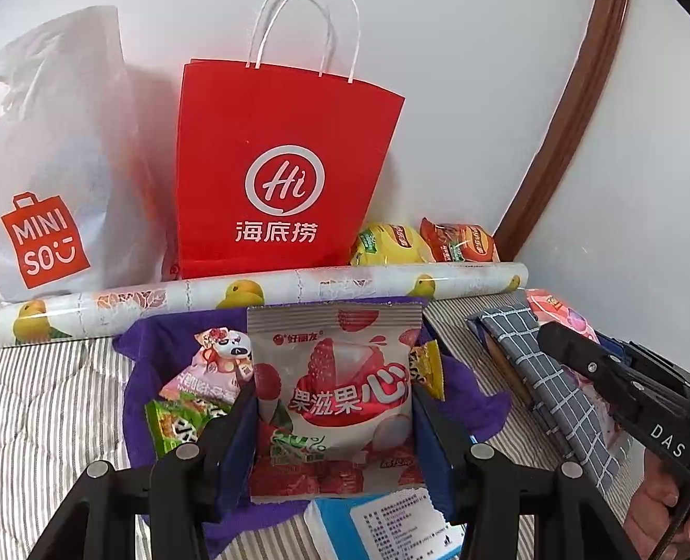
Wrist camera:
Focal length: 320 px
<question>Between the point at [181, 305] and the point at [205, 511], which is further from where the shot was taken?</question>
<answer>The more distant is the point at [181, 305].</answer>
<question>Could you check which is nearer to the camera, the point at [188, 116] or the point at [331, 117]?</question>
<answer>It looks like the point at [188, 116] is nearer.</answer>
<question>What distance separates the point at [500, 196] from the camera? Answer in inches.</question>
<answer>25.4 in from the camera.</answer>
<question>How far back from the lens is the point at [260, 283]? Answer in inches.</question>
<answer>It's 13.1 in away.</answer>
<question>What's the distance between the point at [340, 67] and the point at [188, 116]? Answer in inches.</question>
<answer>I'd say 8.7 in.</answer>
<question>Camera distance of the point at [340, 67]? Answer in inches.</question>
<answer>Close to 13.8 in.</answer>
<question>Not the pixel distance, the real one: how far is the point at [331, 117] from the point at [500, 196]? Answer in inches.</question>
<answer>roughly 20.0 in</answer>
